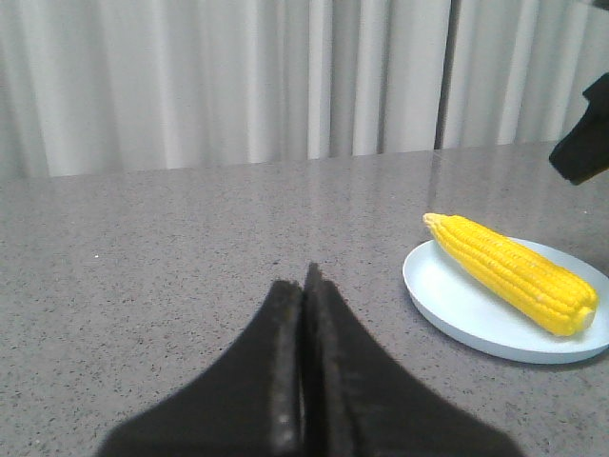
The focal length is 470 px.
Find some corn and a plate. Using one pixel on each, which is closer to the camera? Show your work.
Corn: pixel (550, 294), depth ~ 36.5 cm
Plate: pixel (447, 295), depth ~ 42.3 cm
Compare the depths: 36.5 < 42.3
Closer to the camera: corn
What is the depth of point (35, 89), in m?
0.683
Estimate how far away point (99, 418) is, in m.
0.305
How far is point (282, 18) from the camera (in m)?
0.743
